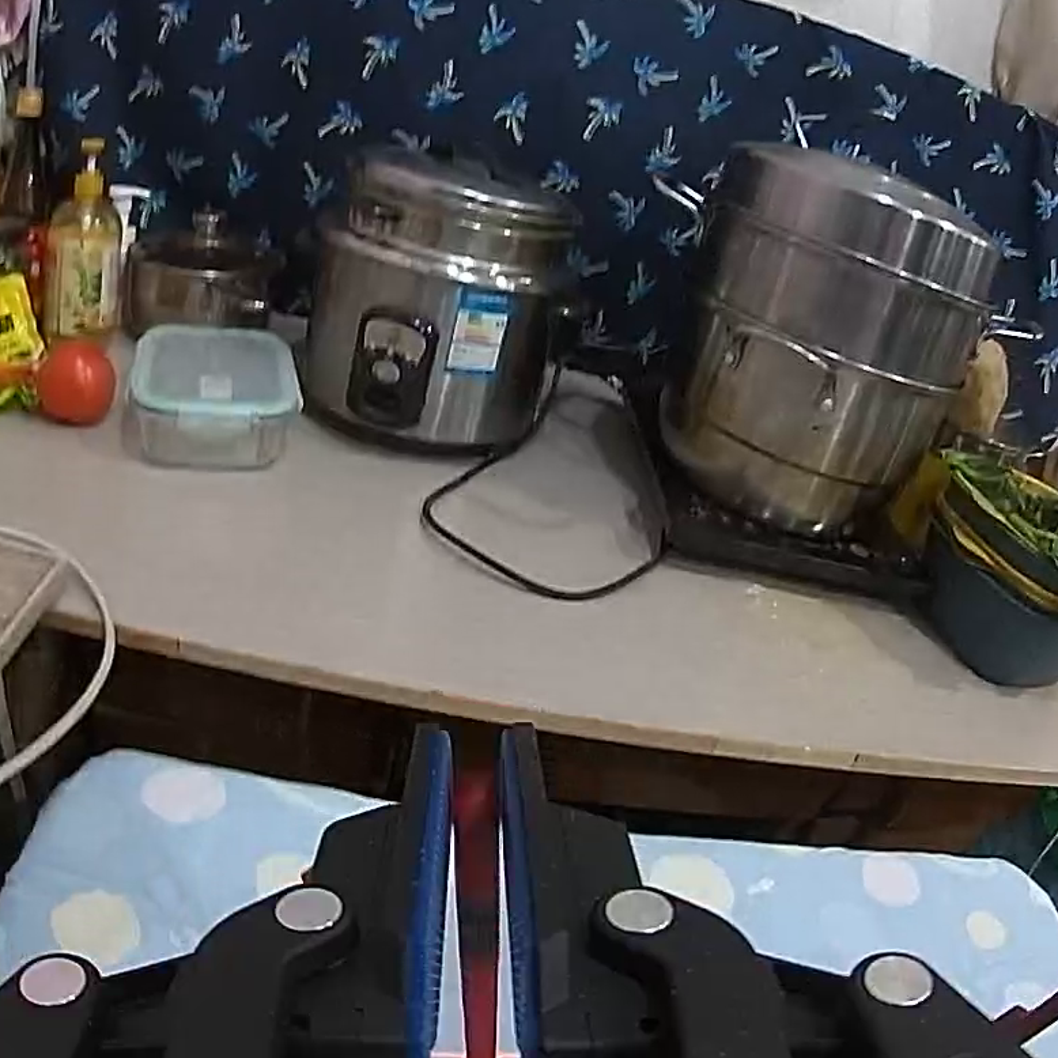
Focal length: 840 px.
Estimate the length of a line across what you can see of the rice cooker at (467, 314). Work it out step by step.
Real size ≈ 23.3 cm
Opposite edges: (314, 280), (557, 335)
Size in pixels = √((557 − 314)² + (335 − 280)²) = 249 px
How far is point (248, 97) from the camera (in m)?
0.89
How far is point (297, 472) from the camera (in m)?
0.72
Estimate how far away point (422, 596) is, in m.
0.61
